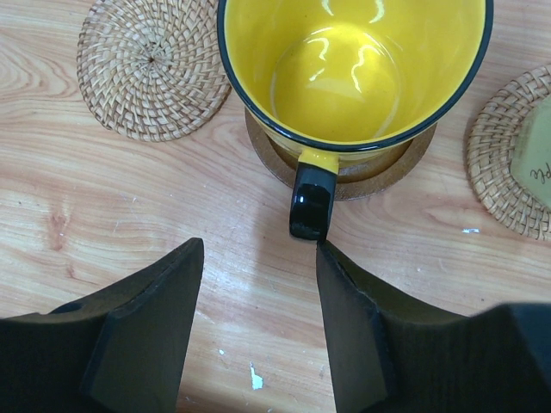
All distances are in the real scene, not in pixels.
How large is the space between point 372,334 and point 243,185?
15.3cm

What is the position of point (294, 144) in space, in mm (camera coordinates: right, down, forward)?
(7, -21, 118)

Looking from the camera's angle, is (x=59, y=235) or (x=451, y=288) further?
(x=59, y=235)

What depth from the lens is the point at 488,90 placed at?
0.190 metres

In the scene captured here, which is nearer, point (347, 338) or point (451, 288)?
point (347, 338)

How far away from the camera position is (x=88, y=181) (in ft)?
0.734

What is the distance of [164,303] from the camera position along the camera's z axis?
0.320ft

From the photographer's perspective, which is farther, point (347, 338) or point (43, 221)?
point (43, 221)

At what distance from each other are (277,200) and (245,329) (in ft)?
0.280

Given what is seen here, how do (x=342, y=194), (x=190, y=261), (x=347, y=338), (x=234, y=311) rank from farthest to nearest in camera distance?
(x=234, y=311) > (x=342, y=194) > (x=190, y=261) > (x=347, y=338)

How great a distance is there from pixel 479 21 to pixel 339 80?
8.9 centimetres

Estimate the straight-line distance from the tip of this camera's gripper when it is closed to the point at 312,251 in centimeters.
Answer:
6.5

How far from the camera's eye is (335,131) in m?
0.189

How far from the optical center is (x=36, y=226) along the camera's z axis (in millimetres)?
230

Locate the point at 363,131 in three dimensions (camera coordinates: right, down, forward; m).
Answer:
(0.050, -0.040, 0.186)

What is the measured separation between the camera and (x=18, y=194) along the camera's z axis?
0.757ft

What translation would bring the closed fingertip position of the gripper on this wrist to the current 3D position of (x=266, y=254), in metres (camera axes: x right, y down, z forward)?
(0.002, 0.012, 0.061)

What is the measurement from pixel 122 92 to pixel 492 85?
0.732 feet

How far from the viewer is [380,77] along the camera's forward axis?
0.591ft

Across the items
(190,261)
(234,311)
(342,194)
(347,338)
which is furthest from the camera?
(234,311)

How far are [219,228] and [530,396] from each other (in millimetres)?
191

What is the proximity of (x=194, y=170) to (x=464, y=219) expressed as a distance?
6.54 inches

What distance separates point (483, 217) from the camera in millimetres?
193

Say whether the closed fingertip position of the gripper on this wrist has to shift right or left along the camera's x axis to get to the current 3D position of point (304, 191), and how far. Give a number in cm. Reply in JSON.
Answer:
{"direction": "right", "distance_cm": 1.8}

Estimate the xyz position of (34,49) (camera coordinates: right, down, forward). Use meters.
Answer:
(-0.163, -0.106, 0.226)

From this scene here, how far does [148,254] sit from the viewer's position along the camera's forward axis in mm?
220

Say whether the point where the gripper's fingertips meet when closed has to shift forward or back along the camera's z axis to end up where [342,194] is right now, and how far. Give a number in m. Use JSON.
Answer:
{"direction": "forward", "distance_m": 0.044}
